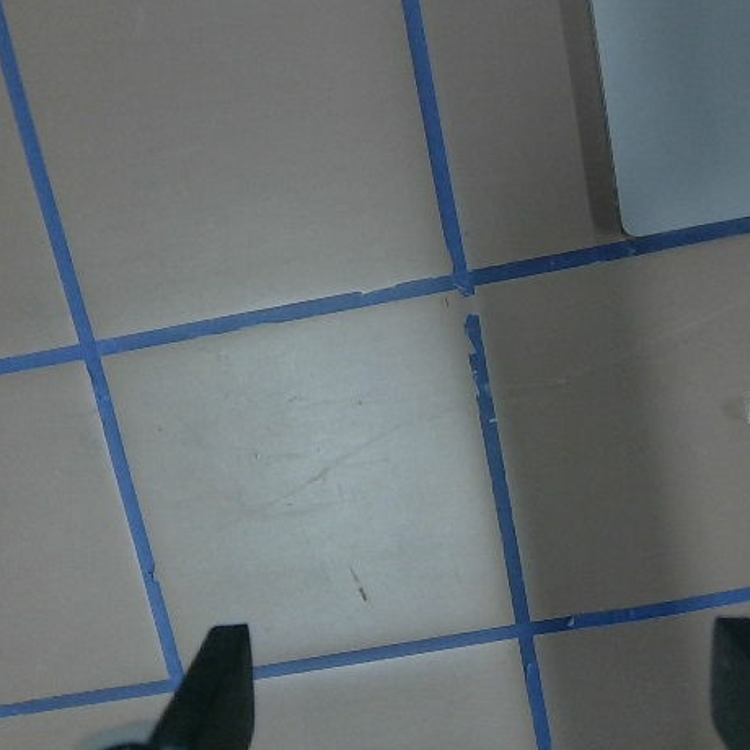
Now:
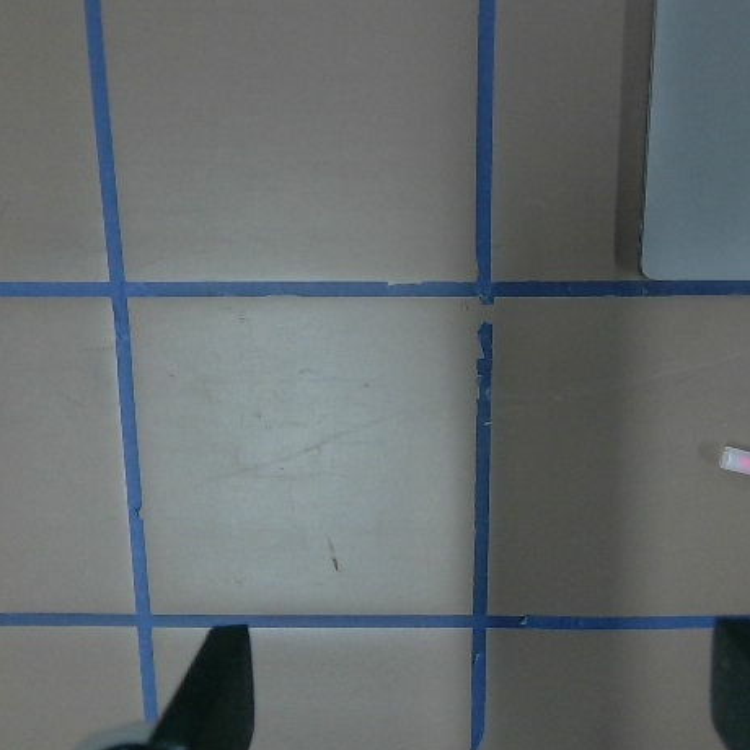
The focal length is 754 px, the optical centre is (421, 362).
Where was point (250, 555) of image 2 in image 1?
[273, 599]
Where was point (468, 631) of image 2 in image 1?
[514, 642]
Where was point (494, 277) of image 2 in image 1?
[470, 266]
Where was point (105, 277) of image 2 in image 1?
[74, 341]
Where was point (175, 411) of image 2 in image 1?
[169, 464]
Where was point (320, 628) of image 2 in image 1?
[360, 664]
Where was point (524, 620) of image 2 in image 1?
[571, 620]
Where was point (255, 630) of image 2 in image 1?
[292, 674]
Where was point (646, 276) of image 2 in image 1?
[630, 234]
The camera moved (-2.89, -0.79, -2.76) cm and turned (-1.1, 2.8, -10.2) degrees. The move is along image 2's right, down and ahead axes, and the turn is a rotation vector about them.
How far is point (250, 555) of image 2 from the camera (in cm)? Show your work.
Same point in image 1: (273, 599)
Lens distortion: small
Without the rotation = (273, 599) rotated by (1.1, -2.8, 10.2) degrees = (197, 553)
Shift in x = 197 − 250 = -53 px
Pixels from centre = 197 − 421 = -224 px
Depth = (focal length × move right − pixels from centre × move ahead) ÷ shift = (754 × (-2.89) − (-224) × (-2.76)) ÷ (-53) = (-2179.06 − 618.24) ÷ (-53) = -2797.3 ÷ (-53) = 52.8 cm
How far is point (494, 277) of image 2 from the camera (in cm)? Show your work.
Same point in image 1: (470, 266)
Lens distortion: small
Without the rotation = (470, 266) rotated by (1.1, -2.8, 10.2) degrees = (451, 259)
Shift in x = 451 − 494 = -43 px
Pixels from centre = 451 − 421 = 30 px
Depth = (focal length × move right − pixels from centre × move ahead) ÷ shift = (754 × (-2.89) − 30 × (-2.76)) ÷ (-43) = (-2179.06 − (-82.8)) ÷ (-43) = -2096.26 ÷ (-43) = 48.8 cm
